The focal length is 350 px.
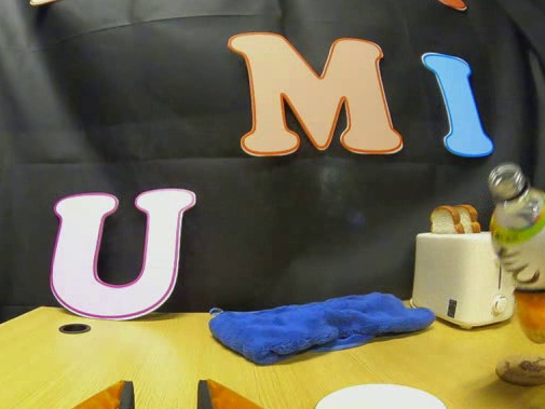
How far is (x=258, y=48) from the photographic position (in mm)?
703

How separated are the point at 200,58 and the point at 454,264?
0.671m

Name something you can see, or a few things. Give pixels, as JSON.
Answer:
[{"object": "coaster", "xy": [527, 369]}]

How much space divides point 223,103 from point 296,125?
0.158 metres

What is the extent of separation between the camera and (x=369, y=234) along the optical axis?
2.337 ft

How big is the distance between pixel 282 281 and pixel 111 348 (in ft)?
1.224

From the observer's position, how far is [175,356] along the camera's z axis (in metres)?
0.384

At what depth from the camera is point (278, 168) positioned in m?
0.694

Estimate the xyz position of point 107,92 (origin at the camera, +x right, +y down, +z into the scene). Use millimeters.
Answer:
(-340, -288, 655)

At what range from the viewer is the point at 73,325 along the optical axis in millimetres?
474

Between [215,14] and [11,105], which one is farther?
[215,14]

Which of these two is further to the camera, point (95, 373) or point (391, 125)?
point (391, 125)

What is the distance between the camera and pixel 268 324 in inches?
17.09

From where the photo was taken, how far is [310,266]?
690mm

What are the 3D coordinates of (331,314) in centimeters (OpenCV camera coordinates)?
(9.0, 16.8, 45.7)

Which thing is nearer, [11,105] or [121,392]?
[121,392]

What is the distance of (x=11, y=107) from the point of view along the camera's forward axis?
0.577 m

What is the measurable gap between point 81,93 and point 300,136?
486 millimetres
